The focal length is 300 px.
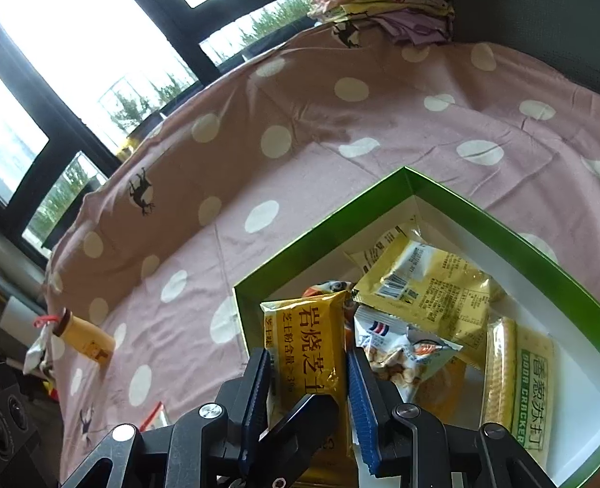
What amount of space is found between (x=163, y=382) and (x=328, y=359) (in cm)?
34.8

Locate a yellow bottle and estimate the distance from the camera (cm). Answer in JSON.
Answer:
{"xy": [83, 339], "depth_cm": 44.5}

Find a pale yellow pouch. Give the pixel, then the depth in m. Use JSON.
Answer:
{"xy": [434, 281], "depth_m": 0.200}

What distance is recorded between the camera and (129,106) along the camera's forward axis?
107.7 cm

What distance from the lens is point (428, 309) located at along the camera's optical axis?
0.179m

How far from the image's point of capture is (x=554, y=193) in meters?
0.232

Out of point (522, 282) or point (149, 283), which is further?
point (149, 283)

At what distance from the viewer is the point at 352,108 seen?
0.523 metres

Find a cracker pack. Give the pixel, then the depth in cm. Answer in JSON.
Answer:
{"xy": [520, 392], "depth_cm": 12.0}

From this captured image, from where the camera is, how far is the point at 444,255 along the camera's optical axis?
0.205m

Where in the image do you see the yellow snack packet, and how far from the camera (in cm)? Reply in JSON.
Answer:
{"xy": [304, 334], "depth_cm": 11.2}

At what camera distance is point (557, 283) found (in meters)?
0.127

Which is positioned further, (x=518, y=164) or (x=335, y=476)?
(x=518, y=164)

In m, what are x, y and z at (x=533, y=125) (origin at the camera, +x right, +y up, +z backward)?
(0.339, 0.188, -0.310)

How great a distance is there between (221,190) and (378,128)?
0.337 metres

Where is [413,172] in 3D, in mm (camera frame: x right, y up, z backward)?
(101, 66, -249)

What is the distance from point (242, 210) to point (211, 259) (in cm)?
10.9

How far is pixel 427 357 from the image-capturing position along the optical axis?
14.0 centimetres

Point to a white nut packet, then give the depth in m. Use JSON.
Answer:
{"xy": [405, 348], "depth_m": 0.150}

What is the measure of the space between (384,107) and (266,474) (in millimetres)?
573

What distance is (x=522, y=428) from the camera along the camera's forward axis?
0.347 feet
